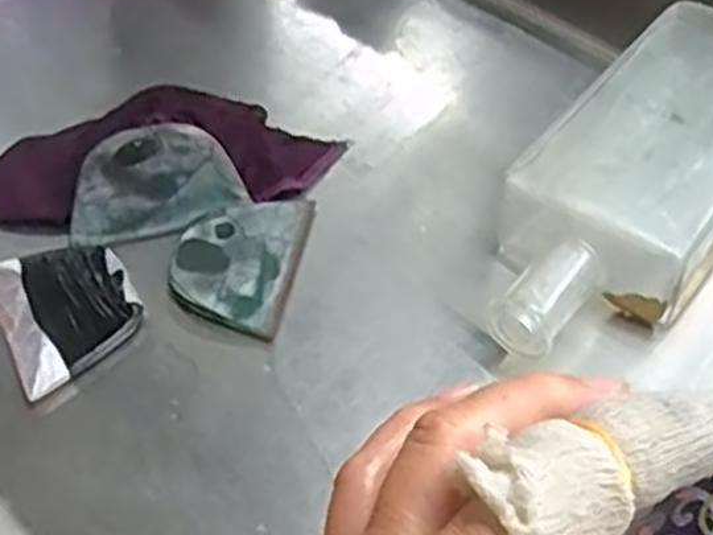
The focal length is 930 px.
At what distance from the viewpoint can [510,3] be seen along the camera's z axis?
2.016ft

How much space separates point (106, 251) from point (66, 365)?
65 mm

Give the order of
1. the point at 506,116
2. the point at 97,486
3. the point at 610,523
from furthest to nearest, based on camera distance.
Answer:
1. the point at 506,116
2. the point at 97,486
3. the point at 610,523

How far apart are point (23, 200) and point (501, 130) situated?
252mm

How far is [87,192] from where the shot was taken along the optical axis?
0.469 meters

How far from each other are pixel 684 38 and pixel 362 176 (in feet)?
0.584

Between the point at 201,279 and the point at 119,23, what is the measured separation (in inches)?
10.30

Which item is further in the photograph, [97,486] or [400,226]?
[400,226]

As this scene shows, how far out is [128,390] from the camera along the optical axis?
1.351 feet

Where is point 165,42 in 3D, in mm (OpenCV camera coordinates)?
(-122, -144, 608)

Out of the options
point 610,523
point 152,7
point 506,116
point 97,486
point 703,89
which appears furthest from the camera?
point 152,7

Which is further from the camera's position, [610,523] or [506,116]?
[506,116]

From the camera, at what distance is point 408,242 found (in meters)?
0.459

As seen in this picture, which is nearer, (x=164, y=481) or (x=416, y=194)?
(x=164, y=481)

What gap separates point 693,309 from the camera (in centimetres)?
42.5

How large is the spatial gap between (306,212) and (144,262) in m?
0.083

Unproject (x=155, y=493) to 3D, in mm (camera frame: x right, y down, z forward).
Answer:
(-80, 90, 376)

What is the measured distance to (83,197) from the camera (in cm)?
46.9

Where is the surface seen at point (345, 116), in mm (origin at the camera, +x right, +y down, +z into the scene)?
(-6, -84, 522)

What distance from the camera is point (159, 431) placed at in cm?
39.7

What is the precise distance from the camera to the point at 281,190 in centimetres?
47.7

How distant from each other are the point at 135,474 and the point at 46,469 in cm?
3.8

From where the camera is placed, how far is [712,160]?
41.1cm
